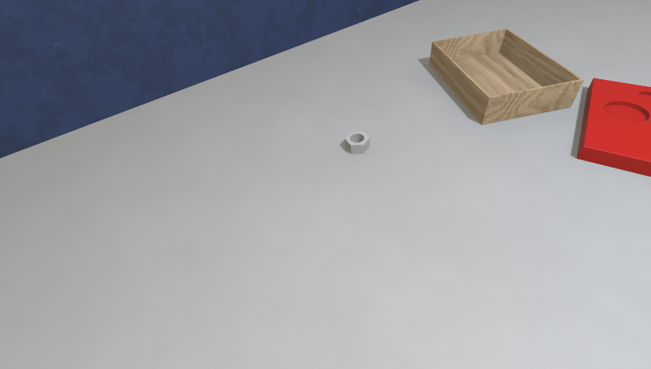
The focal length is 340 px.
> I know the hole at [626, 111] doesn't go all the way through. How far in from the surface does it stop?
0.4 centimetres
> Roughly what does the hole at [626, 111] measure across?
3.2 centimetres
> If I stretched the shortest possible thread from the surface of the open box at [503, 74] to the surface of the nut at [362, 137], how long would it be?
10.7 centimetres
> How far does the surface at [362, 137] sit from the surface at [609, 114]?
21.4 centimetres
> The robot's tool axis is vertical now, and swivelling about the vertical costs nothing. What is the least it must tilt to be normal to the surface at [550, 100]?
90 degrees
